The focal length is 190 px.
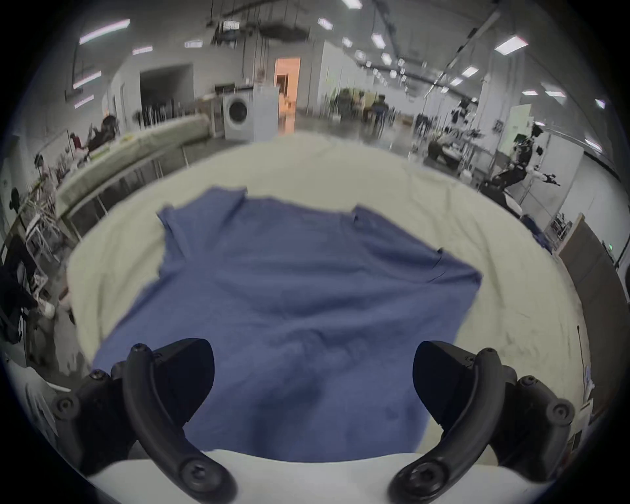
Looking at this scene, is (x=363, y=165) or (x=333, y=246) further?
(x=363, y=165)

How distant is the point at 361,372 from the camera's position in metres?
0.150

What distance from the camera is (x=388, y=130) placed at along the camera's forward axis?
192.52 inches

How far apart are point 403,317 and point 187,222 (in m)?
0.334

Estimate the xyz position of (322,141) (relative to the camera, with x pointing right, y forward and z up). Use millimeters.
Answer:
(32, 749, 502)

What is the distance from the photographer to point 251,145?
2.130 ft

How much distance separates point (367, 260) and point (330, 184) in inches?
9.40

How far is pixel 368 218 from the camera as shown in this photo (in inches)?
12.68

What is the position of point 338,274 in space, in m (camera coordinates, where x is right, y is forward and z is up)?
(0.030, 0.234, -0.028)

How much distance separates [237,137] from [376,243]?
2739mm

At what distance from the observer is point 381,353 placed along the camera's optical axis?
0.165 meters

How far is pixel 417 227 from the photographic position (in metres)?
0.338

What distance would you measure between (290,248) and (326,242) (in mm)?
55

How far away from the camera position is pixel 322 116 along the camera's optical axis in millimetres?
5356

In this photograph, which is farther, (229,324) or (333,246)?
(333,246)

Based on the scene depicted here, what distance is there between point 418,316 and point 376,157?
68.3 cm

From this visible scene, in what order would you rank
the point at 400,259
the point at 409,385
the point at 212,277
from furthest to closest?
the point at 400,259
the point at 212,277
the point at 409,385

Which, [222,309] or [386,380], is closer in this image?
[386,380]

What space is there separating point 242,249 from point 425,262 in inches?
10.54

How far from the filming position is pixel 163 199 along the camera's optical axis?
32.8 cm

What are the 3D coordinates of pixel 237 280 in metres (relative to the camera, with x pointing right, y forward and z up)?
(-0.091, 0.206, -0.033)

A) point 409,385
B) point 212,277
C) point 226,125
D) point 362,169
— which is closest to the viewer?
point 409,385

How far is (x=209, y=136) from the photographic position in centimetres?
105.1
